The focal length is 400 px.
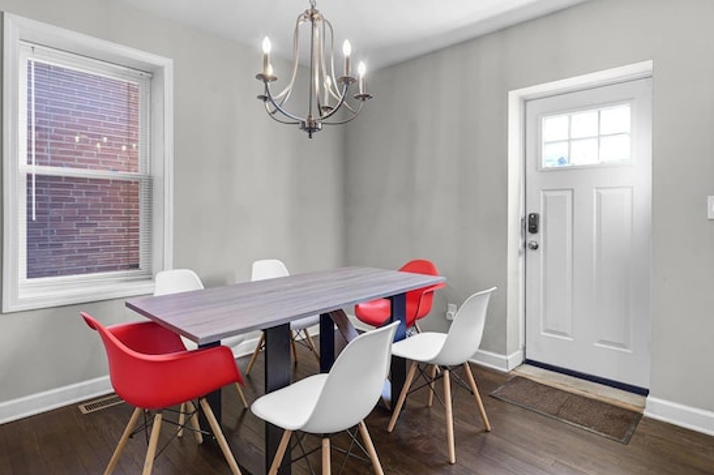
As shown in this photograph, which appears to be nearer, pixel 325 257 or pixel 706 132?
pixel 706 132

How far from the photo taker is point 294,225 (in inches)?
150

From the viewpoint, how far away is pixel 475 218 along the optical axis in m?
3.19

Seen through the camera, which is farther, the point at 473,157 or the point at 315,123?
the point at 473,157

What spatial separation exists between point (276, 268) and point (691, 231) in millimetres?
2768

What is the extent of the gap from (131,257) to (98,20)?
165 centimetres

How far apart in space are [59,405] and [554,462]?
2.88m

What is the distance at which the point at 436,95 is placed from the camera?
11.1ft

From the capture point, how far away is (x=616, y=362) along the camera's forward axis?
2710 mm

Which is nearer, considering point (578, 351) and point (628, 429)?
point (628, 429)

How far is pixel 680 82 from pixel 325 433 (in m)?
2.65

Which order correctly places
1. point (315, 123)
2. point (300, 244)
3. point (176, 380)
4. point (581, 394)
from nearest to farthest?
point (176, 380), point (315, 123), point (581, 394), point (300, 244)

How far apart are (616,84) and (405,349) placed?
7.42 ft

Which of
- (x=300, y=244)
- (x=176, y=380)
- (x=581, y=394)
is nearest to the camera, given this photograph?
(x=176, y=380)

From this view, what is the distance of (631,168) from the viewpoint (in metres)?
2.60

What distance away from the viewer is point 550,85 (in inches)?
110

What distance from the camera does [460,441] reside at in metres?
2.10

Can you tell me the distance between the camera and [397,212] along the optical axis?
12.3ft

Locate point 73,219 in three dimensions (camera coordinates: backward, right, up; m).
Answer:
(-2.73, -1.94, 0.12)

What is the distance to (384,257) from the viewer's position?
12.8 feet

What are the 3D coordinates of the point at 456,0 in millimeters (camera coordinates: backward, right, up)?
(-2643, 668, 1595)

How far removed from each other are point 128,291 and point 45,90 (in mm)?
1432

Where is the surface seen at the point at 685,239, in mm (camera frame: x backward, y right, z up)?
(-2253, 1877, -10)
